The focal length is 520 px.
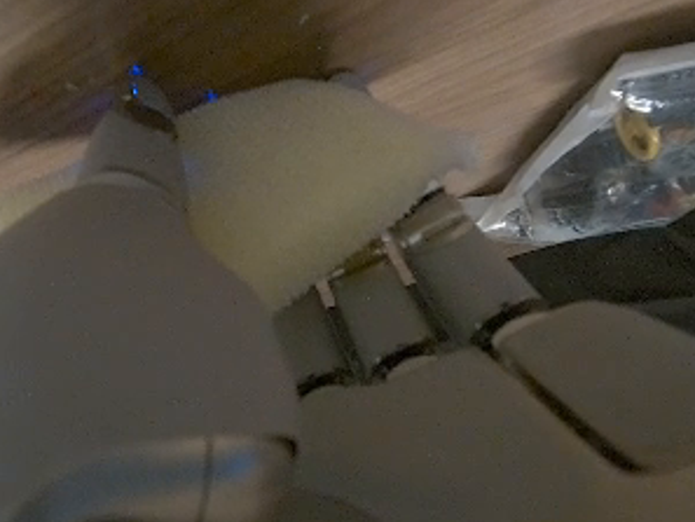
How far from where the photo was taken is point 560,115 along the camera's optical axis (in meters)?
0.248

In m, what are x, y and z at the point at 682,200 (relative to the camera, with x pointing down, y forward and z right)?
(-0.023, 0.241, 0.131)

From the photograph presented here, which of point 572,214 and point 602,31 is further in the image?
point 572,214

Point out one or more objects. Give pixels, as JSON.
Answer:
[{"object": "sponge", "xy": [296, 167]}]

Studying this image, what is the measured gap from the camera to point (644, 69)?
0.188 m

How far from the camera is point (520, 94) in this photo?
0.213m

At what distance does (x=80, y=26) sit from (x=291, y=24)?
0.050 meters

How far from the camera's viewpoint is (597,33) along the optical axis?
0.613 feet

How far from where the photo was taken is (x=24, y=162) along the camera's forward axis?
0.144 metres

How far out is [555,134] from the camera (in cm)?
21.9

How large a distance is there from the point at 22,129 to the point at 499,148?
208mm

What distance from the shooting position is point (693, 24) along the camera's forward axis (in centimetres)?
20.4

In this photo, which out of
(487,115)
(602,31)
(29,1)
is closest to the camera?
(29,1)

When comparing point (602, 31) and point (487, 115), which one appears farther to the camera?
point (487, 115)

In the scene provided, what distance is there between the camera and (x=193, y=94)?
14.1 centimetres

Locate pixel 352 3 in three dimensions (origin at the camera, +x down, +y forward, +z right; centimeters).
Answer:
(-5.8, 12.9, 0.0)

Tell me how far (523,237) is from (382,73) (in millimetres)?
154

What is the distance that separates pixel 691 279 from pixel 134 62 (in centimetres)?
61.2
